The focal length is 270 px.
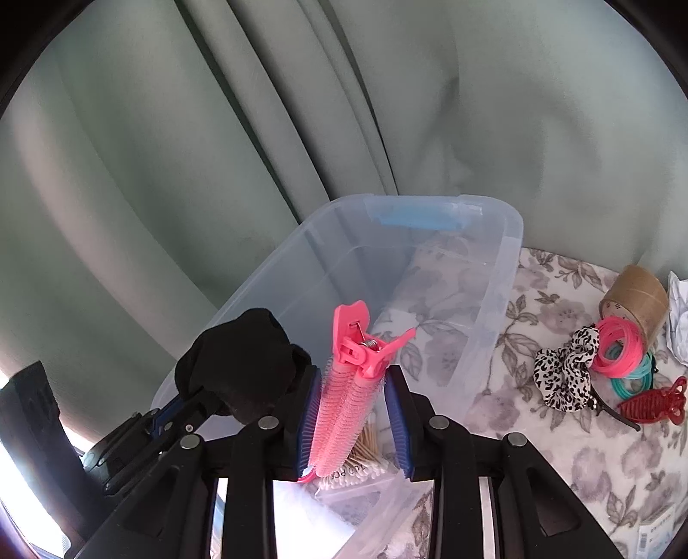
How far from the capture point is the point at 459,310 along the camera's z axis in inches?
12.15

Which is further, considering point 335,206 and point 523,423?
point 335,206

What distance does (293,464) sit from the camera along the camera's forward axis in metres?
0.062

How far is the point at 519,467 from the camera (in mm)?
51

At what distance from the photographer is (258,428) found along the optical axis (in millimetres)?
72

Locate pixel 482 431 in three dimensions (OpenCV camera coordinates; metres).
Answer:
(0.129, 0.128, 0.207)

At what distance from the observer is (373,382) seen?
0.112 metres

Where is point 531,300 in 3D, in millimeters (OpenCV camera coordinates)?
(232, 2, 275)

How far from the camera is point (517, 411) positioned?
20.3cm

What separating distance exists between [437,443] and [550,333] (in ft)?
0.874

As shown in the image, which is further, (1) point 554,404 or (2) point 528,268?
(2) point 528,268

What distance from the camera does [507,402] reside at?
0.703 feet

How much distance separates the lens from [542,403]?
195 mm

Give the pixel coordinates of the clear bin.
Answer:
(495, 275)

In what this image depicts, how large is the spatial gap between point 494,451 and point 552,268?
1.103 ft

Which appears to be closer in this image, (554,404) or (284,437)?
(284,437)

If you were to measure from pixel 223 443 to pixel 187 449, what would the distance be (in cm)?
1.4

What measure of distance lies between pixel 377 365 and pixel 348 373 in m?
0.015
